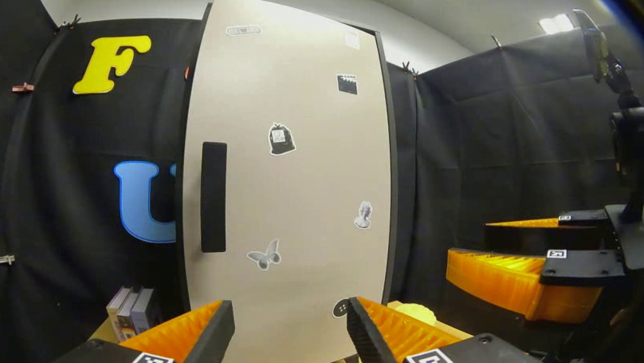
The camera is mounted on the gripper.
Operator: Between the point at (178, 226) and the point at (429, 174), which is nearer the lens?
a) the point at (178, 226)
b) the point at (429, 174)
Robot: a) the point at (178, 226)
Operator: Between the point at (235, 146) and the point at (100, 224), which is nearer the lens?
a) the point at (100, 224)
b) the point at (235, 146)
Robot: b) the point at (235, 146)
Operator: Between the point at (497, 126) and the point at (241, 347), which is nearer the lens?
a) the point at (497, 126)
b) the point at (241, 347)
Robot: b) the point at (241, 347)
